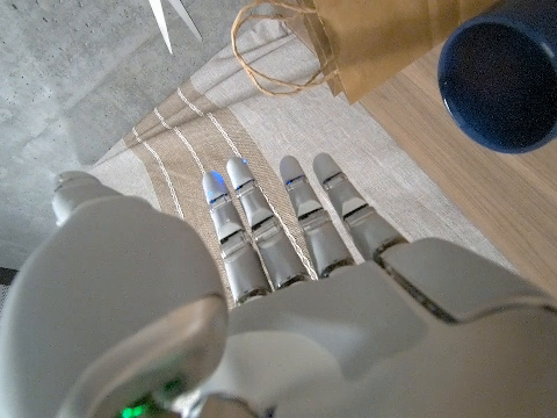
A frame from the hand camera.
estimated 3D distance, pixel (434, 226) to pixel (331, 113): 334 mm
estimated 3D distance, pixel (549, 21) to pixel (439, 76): 68 mm
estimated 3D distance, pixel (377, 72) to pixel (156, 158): 746 mm
